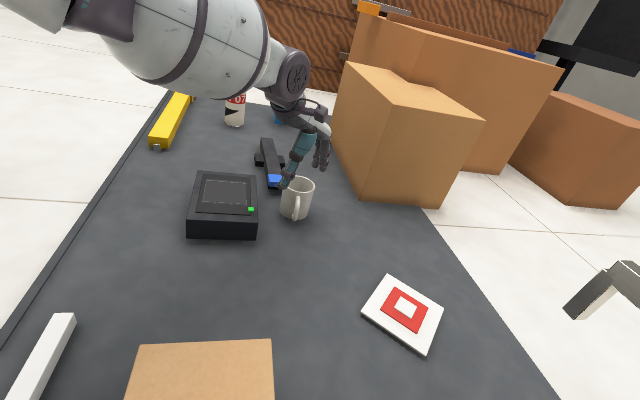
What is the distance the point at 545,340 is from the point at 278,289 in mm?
559

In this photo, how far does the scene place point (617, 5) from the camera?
87.33 inches

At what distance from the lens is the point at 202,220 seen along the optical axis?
60.8 cm

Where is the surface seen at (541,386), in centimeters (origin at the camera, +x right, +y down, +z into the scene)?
(38.4, 32.3, 53.6)

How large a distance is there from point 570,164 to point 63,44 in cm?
235.0

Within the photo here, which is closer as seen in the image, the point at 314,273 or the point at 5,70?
the point at 314,273

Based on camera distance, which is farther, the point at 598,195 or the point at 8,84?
the point at 598,195

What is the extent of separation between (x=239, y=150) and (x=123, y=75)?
787mm

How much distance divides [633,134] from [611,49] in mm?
1748

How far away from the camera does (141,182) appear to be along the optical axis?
0.752 m

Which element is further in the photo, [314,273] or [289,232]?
[289,232]

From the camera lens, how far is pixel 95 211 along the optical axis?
0.640 m

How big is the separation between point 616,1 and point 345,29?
212.0cm

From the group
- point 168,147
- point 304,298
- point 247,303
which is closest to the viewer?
point 247,303

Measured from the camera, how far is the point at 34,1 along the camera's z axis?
21.9 cm

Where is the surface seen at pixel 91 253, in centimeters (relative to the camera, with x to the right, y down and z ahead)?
(-41.0, 9.6, 55.5)

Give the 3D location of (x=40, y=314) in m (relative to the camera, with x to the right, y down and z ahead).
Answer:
(-0.407, 0.167, 0.450)

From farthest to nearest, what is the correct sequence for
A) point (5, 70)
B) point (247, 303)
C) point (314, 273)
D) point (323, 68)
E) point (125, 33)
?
point (323, 68) → point (5, 70) → point (314, 273) → point (247, 303) → point (125, 33)

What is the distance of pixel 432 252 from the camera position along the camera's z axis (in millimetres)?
781

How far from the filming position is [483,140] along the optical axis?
4.039ft

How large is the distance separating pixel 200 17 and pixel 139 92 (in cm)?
115.0

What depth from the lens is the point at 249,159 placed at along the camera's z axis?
0.963 meters

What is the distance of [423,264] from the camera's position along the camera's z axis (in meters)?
0.734
